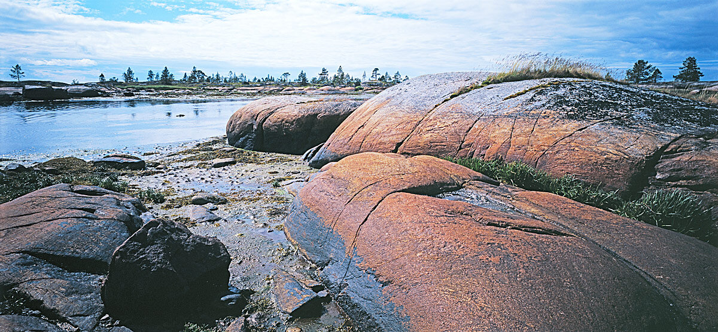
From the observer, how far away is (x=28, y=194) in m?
5.77

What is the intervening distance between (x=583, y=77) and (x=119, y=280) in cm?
921

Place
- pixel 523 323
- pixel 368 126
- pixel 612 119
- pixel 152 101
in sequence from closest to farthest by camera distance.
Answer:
pixel 523 323, pixel 612 119, pixel 368 126, pixel 152 101

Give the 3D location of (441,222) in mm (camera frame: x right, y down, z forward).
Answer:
(885, 604, 4062)

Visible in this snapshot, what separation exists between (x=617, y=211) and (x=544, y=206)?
102cm

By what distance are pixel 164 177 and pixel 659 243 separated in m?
9.80

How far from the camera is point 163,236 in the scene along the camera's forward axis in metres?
4.03

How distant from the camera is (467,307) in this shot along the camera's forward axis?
10.3 ft

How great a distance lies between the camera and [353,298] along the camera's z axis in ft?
13.1

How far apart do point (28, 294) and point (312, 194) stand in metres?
3.29

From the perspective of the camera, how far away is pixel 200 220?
6605 millimetres

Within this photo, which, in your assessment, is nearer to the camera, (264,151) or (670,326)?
(670,326)

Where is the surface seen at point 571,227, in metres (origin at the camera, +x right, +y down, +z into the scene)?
(2.25, 0.65, 4.02)

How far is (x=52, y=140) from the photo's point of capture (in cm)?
1619

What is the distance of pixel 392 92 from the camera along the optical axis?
10383 mm

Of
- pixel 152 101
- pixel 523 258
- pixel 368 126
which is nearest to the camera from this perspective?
pixel 523 258

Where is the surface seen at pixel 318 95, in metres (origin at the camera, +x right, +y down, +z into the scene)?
(-1.70, -2.98, 15.99)

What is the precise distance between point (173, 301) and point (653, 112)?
716cm

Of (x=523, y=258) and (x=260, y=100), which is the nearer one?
(x=523, y=258)

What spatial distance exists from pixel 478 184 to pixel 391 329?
2.60 meters

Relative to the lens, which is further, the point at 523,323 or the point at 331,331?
the point at 331,331

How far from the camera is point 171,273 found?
386 cm

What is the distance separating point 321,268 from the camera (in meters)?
4.72
